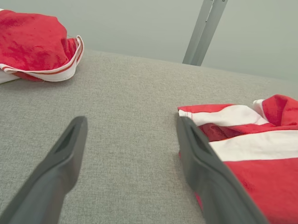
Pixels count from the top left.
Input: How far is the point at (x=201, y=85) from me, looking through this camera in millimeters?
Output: 423
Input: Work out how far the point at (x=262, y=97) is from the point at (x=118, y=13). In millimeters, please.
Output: 488
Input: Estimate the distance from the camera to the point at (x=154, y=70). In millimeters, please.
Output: 440
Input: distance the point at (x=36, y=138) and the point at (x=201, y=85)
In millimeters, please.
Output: 296
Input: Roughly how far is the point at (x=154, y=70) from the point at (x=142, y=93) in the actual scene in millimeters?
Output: 103
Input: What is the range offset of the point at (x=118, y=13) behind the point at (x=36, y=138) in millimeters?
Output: 461
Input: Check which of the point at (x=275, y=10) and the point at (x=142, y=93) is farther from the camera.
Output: point at (x=275, y=10)
